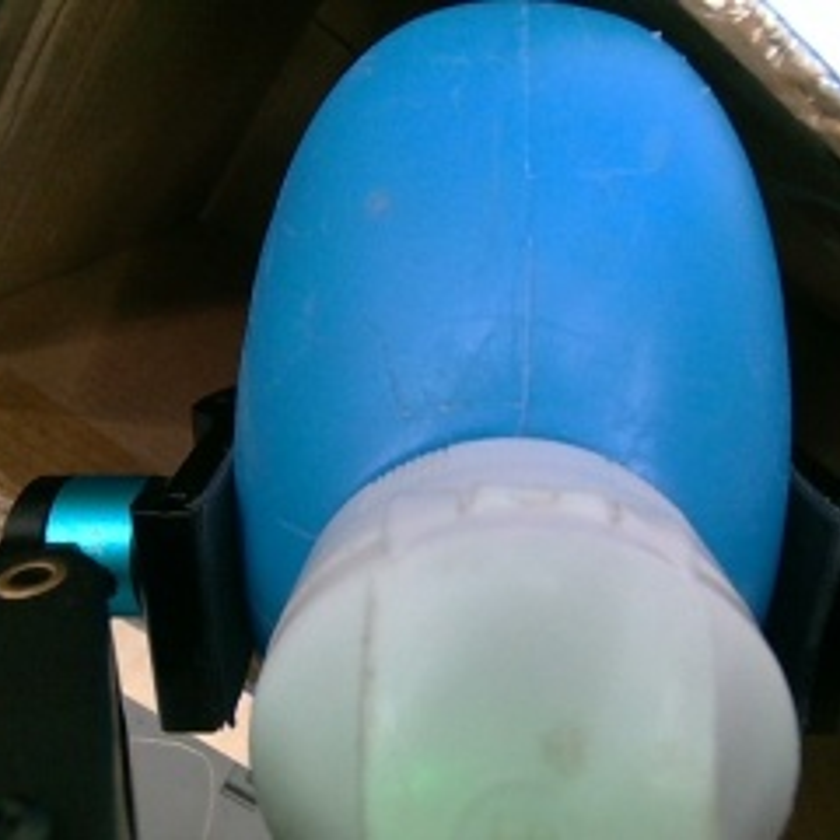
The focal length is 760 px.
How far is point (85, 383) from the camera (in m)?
0.129
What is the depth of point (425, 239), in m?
0.076
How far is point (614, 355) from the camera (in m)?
0.074
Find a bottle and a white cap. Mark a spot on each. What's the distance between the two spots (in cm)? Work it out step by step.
Bottle: at (453, 617), depth ≈ 5.3 cm
White cap: at (523, 680), depth ≈ 5.1 cm
Offset in the image plane ≈ 0.6 cm
Depth offset = 5.3 − 5.1 = 0.2 cm
Distance = √(offset in the image plane² + depth offset²) = √(0.6² + 0.2²) = 0.6 cm
